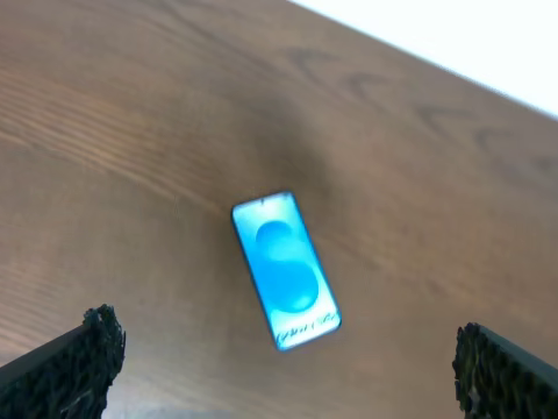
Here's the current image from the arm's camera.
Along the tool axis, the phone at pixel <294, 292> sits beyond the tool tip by 25 cm.
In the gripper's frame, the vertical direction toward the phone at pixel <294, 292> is down.
